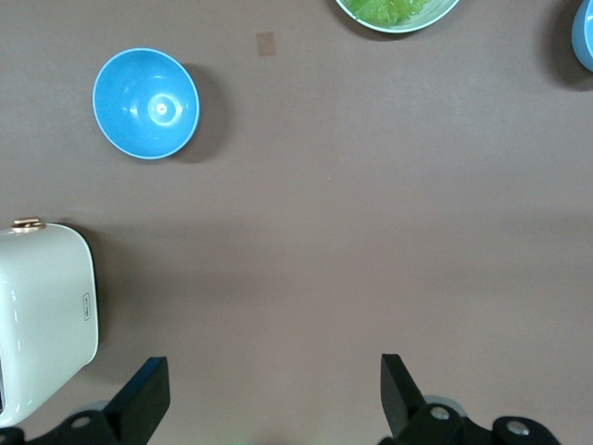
Operator: In the camera's view, which way, right or left, should the white toaster be pushed to move it away from the gripper?
[a] right
[b] left
Robot: [b]
Operator: To set a sponge in the opposite half of the image from the white toaster, should the robot put it in the right or left half?
[a] left
[b] right
Robot: [b]
Operator: If an object at the centre and the blue bowl at (145, 95) were listed from right to left, would the blue bowl at (145, 95) be listed after or before the centre object?
[a] before
[b] after
Robot: [b]
Operator: What sign is the blue bowl at (145, 95)'s horizontal offset from centre if leftward counts as positive, positive or negative?
[a] negative
[b] positive
Robot: [b]
